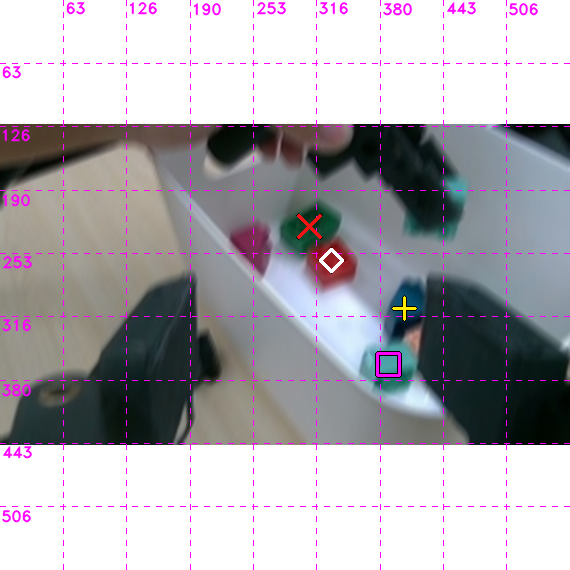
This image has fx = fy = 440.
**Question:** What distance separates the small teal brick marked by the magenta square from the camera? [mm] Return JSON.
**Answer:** {"estimate_mm": 287}

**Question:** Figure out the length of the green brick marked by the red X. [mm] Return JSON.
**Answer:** {"estimate_mm": 55}

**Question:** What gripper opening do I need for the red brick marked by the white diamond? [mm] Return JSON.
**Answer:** {"estimate_mm": 36}

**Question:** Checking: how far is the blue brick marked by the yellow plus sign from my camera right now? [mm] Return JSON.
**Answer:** {"estimate_mm": 317}

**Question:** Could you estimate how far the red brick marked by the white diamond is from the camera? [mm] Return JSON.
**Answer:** {"estimate_mm": 363}

